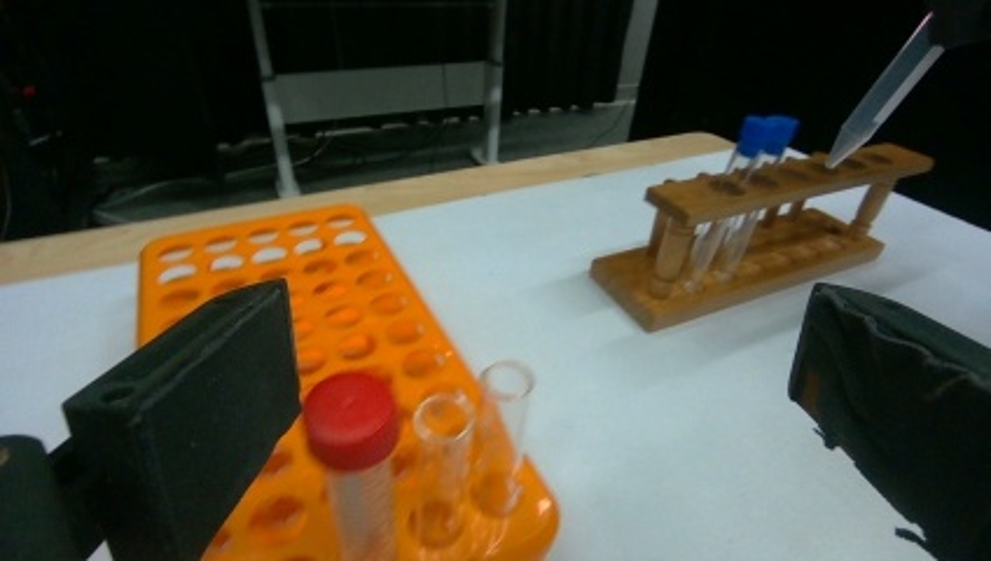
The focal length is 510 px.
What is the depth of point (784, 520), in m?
0.223
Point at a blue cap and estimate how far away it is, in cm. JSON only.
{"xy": [781, 125], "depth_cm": 28.2}
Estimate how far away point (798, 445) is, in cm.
25.7
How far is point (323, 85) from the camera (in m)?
1.597
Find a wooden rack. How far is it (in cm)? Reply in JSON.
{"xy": [802, 246], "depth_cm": 39.0}
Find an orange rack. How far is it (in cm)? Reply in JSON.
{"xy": [365, 328], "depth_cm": 23.5}
